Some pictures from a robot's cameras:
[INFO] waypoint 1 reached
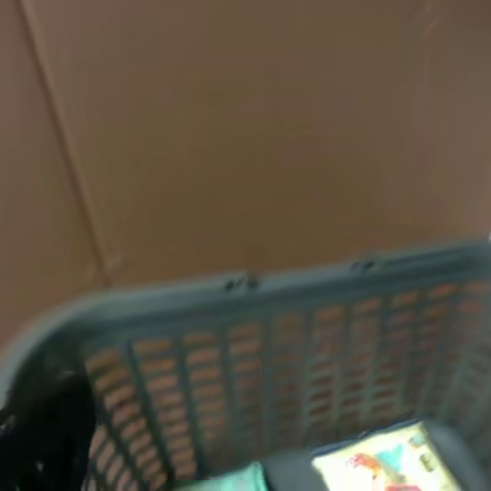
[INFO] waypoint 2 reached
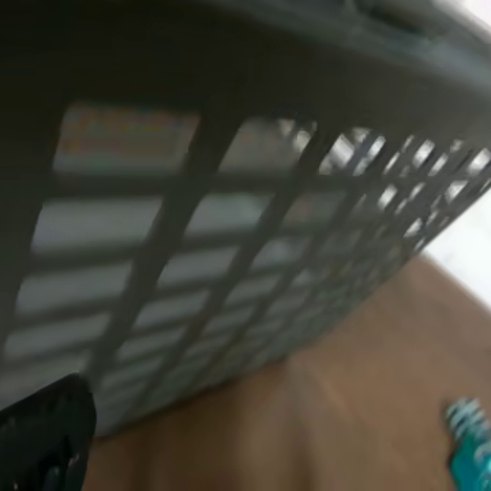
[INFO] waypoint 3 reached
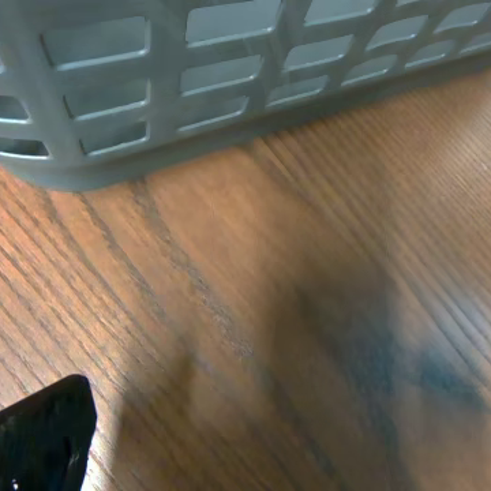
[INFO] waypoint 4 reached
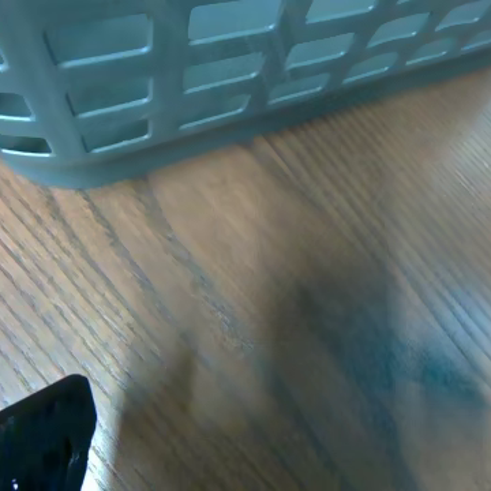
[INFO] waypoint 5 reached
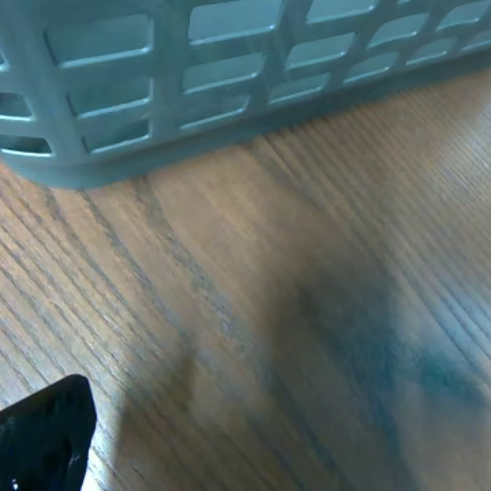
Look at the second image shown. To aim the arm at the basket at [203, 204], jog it 0.025 m left and 0.031 m up.
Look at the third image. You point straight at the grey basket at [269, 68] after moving 0.010 m left and 0.060 m up.
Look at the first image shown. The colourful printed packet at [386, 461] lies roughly 0.419 m from the fingertips.
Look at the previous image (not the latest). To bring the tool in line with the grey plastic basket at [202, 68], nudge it left.
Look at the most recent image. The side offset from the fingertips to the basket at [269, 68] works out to 0.010 m left.
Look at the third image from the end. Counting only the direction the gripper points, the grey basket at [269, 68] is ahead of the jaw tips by 0.093 m.
